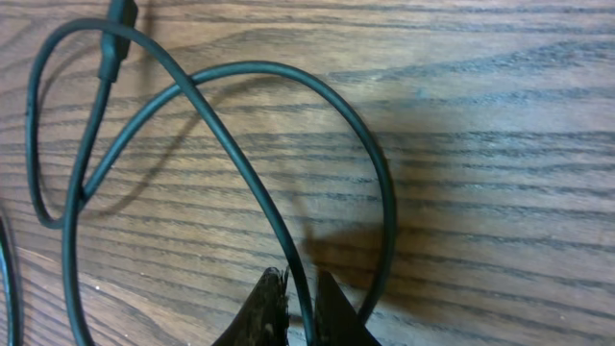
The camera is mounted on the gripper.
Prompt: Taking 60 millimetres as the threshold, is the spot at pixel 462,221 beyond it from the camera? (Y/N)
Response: Y.

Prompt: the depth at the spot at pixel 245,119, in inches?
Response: I'd say 5 inches.

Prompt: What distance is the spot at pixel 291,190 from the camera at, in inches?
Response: 5 inches, roughly.

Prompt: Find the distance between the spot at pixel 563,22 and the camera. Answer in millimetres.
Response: The spot at pixel 563,22 sits about 88 millimetres away.

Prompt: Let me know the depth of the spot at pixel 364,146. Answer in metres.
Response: Around 0.10 metres.

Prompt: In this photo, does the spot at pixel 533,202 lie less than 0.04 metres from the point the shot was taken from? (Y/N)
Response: N.

